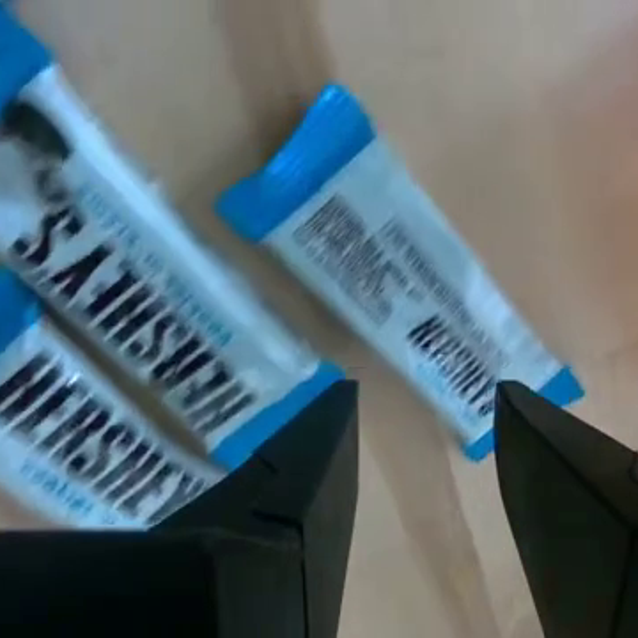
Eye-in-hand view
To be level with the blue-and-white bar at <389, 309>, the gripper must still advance 20 millimetres.
